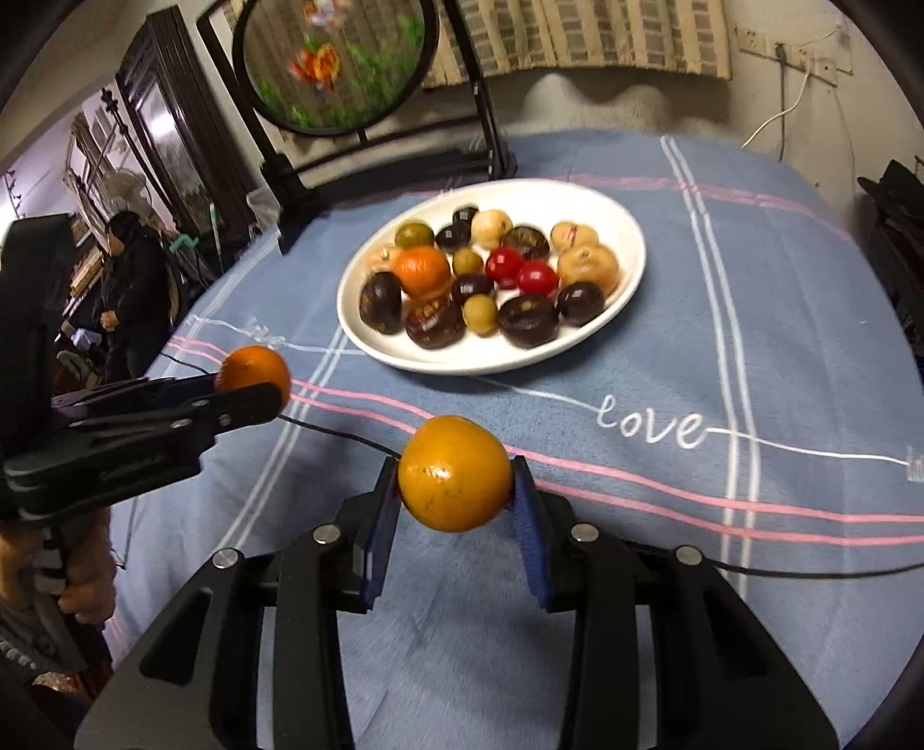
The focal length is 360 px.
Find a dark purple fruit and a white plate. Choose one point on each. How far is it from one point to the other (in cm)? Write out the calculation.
Dark purple fruit: pixel (527, 318), depth ~ 21.9 cm
White plate: pixel (540, 204), depth ~ 31.8 cm
Gap across the image ~ 14.1 cm
Depth gap = 31.8 - 21.9 = 9.9 cm
Straight-line distance = sqrt(gap across the image**2 + depth gap**2) = sqrt(14.1**2 + 9.9**2) = 17.2 cm
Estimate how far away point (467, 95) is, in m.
0.795
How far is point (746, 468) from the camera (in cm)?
13.8
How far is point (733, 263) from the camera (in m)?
0.214
